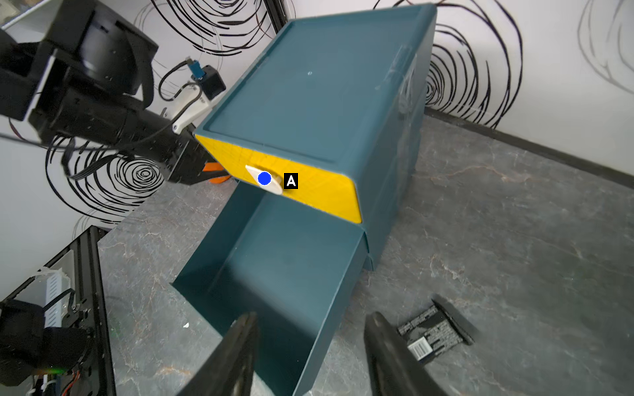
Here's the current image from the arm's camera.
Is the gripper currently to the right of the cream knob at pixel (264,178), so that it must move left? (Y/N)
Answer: Y
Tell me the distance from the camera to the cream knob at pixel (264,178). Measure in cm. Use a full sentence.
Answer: The cream knob at pixel (264,178) appears at a camera distance of 20.9 centimeters.
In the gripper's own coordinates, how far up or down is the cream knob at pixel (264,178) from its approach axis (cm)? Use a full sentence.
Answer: The TCP, moving up or down in the tool frame to center on the cream knob at pixel (264,178), needs to go 0.9 centimeters up.
